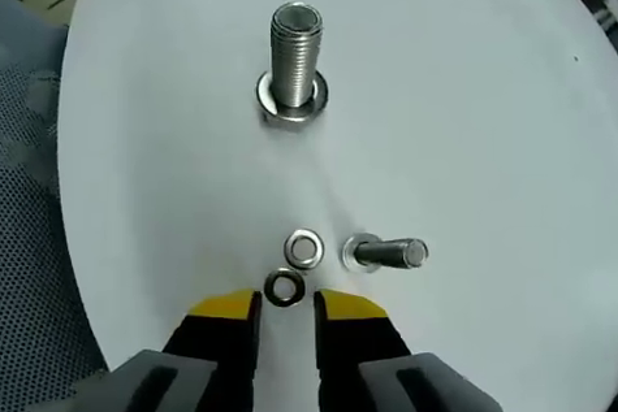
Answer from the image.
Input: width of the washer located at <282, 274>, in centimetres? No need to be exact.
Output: Approximately 2 centimetres.
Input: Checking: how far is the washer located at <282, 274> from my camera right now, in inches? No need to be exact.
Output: Approximately 5 inches.
